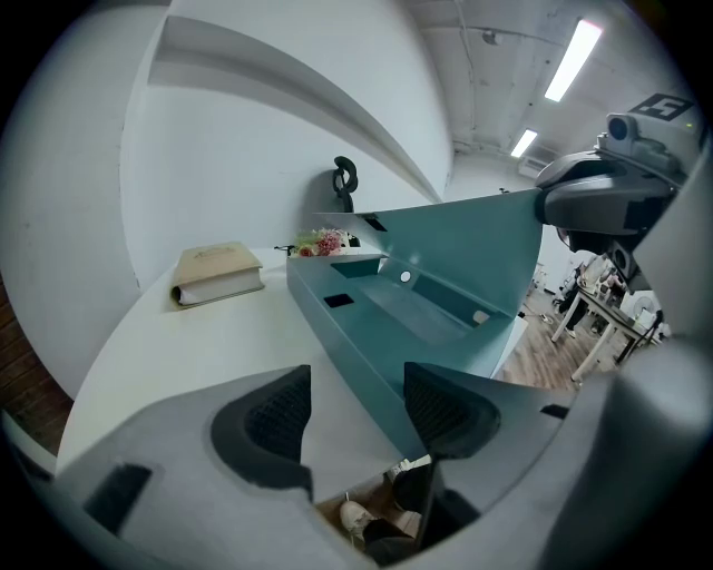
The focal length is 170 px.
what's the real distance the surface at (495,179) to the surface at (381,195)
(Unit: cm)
453.8

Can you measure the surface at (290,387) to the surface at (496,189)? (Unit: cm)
578.3

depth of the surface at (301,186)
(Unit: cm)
76.7

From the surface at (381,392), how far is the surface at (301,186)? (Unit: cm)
92.0

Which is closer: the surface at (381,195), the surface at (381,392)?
surface at (381,392)

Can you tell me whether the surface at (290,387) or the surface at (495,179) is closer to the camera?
surface at (290,387)

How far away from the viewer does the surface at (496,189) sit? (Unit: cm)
347.0

